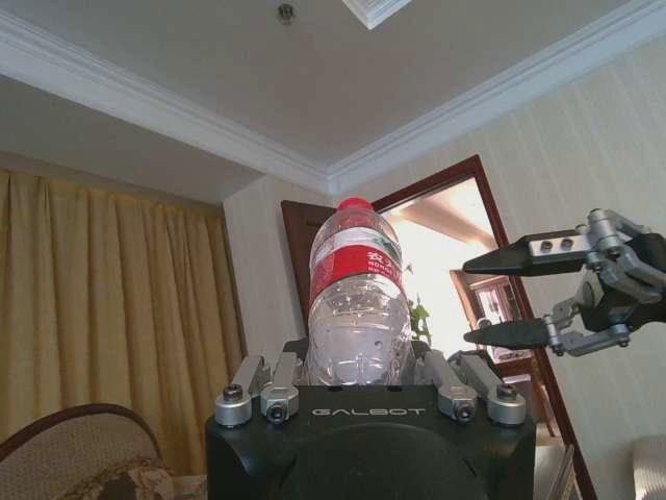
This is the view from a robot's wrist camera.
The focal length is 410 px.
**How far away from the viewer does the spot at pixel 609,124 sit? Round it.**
Estimated at 86 in.

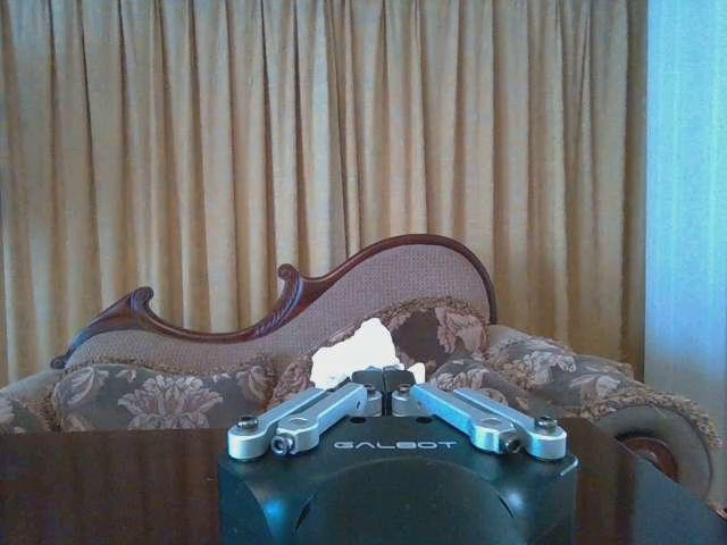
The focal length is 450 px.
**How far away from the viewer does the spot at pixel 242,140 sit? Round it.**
Estimated at 86 in.

